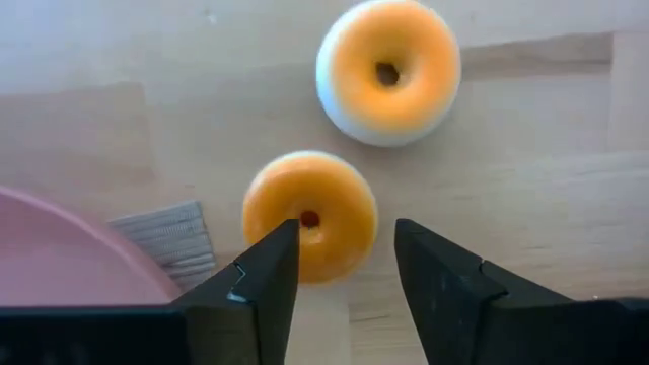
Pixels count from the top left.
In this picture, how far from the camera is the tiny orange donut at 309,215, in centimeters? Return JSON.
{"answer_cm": 12}
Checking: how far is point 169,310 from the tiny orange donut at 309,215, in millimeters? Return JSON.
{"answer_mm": 84}
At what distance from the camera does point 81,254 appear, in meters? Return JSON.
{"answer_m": 0.14}
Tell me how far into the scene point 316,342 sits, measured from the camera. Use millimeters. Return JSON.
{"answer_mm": 145}
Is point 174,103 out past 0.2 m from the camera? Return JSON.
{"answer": false}
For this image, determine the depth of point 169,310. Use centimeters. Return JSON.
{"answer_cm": 3}
